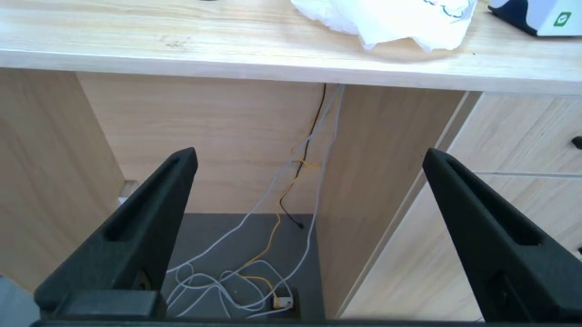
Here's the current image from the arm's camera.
- If you measured from the camera, would pixel (32, 218) or pixel (313, 223) be closer?
- Pixel (32, 218) is closer to the camera.
- Tell me the distance between the camera and pixel (316, 252). (Unit: millimeters)
- Its depth is about 1198 millimeters.
- depth check: pixel (115, 121) beyond pixel (515, 160)? (yes/no)
- yes
- Need the closer of pixel (394, 73) and pixel (448, 310) to the camera.
- Pixel (394, 73) is closer.
